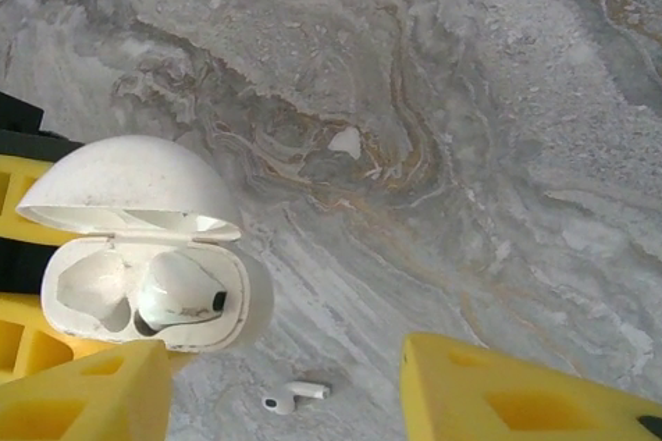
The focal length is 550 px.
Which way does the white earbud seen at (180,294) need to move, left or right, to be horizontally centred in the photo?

right

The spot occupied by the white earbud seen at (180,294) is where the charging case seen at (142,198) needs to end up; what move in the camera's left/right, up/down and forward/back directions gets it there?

right by 0.006 m, down by 0.018 m and forward by 0.004 m

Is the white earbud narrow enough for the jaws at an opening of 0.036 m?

yes

